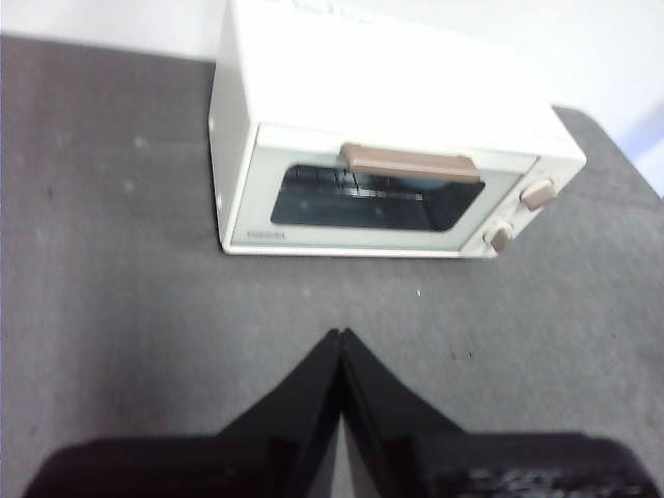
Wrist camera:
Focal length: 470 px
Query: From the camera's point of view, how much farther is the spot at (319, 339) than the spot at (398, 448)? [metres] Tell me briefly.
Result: 0.436 metres.
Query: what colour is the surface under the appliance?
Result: it's dark grey.
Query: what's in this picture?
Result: a small toaster oven with a handle and two knobs sits on a flat speckled surface, with the dark tips of a gripper at the bottom of the view.
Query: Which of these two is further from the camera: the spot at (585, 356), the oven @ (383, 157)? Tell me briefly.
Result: That's the spot at (585, 356).
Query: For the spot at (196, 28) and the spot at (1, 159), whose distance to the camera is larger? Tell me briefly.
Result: The spot at (196, 28) sits farther back.
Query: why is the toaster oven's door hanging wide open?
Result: it isn't, the door is closed.
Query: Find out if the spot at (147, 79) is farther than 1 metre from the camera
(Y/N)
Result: N.
